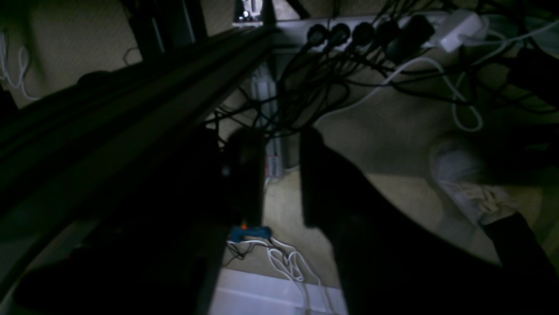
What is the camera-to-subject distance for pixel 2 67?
39.4 cm

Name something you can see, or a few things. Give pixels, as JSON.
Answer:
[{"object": "power strip", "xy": [294, 33]}]

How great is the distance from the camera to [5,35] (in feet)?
1.177
